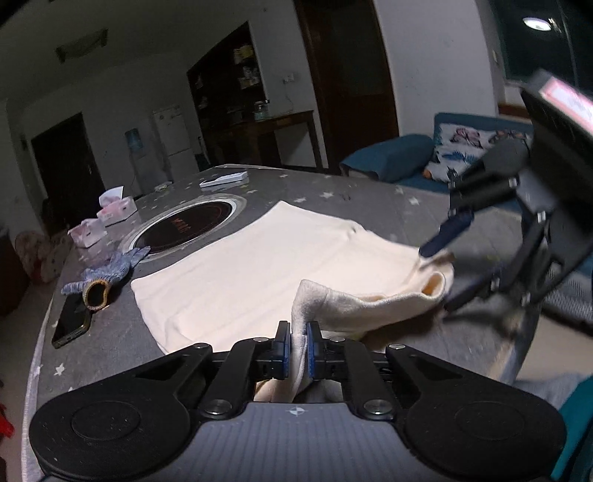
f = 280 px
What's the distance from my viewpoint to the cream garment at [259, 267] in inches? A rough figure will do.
Around 13 inches.
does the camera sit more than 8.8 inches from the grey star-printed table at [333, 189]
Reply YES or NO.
YES.
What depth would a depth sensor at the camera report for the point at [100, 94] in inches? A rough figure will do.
Around 121 inches.
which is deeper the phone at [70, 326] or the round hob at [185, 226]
The round hob.
